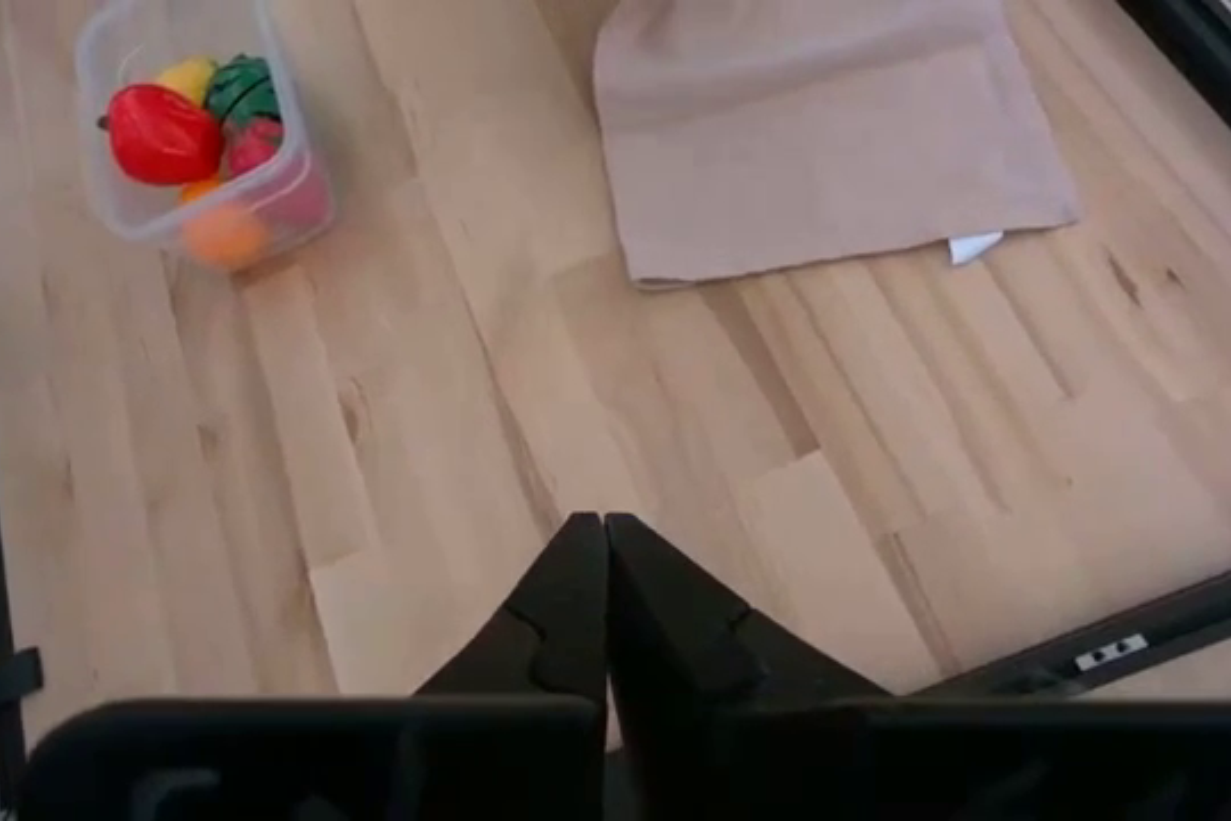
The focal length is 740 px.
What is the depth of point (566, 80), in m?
0.459
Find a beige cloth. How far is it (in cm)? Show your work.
Position in the image: (828, 128)
Edges: (605, 150), (1028, 83)
Apparent size = sqrt((1028 - 605)^2 + (150 - 83)^2) = 428 px
True size: about 22.9 cm
Depth = focal length * true size / apparent size = 740 * 22.9 / 428 = 39.6 cm
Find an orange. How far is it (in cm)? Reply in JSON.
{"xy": [224, 236], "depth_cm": 42.5}
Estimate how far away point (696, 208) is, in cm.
41.3
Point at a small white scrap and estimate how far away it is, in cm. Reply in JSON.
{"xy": [969, 247], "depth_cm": 37.7}
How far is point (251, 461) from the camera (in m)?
0.437
